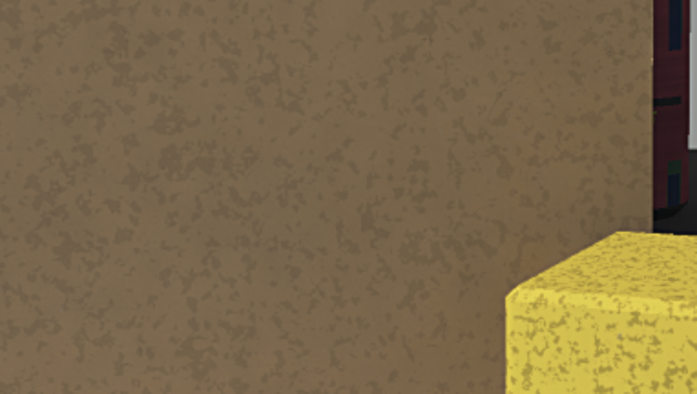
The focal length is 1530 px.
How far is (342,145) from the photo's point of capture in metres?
0.310

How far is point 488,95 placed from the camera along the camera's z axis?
31.3 centimetres

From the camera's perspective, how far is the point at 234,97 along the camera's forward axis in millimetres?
305

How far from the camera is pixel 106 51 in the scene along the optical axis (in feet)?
0.984

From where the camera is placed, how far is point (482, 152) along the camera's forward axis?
31.5 cm

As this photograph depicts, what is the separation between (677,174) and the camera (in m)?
0.528
